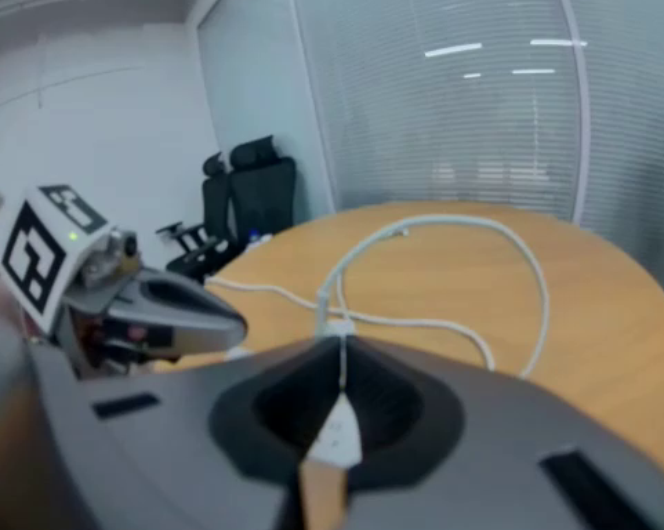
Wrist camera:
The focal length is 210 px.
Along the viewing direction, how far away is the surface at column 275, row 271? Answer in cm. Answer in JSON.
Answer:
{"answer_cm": 47.0}
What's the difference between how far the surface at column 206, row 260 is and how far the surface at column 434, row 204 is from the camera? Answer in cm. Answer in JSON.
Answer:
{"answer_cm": 68.4}
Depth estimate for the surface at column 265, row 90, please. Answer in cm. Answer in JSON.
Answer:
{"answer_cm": 91.4}
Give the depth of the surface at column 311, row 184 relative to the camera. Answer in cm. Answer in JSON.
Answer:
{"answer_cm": 110.1}
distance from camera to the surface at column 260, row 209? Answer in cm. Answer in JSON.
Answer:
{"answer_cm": 117.8}
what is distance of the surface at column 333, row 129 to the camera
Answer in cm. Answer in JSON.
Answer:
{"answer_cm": 83.8}
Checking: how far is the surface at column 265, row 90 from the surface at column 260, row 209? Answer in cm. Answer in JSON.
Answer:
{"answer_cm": 70.6}
